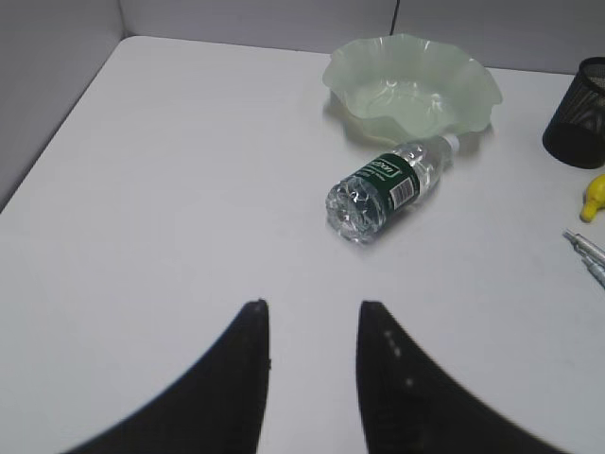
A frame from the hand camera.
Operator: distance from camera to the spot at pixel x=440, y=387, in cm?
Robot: 8 cm.
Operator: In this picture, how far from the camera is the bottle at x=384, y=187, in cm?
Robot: 43 cm.
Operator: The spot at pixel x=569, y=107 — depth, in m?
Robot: 0.54 m.
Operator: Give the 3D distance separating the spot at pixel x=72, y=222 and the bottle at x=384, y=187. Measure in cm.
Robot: 30 cm.
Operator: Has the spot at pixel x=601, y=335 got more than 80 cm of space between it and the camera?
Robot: No.
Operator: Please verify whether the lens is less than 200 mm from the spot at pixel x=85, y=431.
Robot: No.
